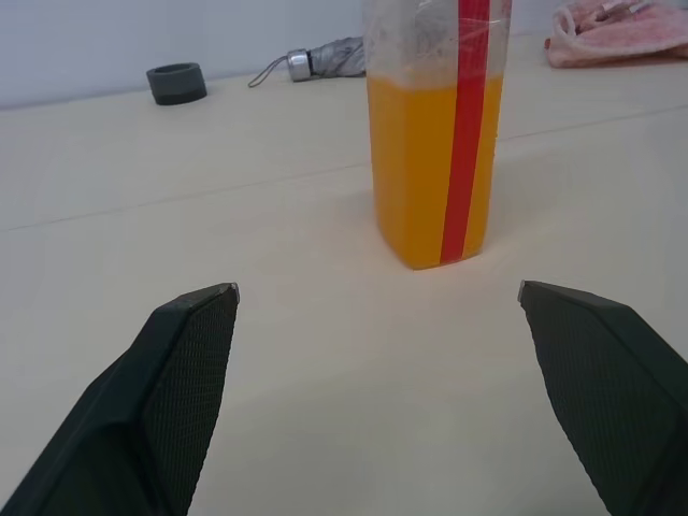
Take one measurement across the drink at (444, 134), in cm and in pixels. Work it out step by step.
Real size ≈ 5.6 cm
Endpoints: (370, 134), (497, 134)
Apparent size = 497 - 370 = 127 px
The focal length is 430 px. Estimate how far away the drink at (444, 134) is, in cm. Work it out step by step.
Depth = focal length * real size / apparent size = 430 * 5.6 / 127 = 19.0 cm
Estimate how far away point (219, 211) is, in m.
0.262
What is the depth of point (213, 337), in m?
0.086
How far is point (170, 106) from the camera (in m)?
0.477
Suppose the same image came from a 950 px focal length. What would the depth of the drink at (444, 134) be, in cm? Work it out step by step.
Depth = focal length * real size / apparent size = 950 * 5.6 / 127 = 41.9 cm
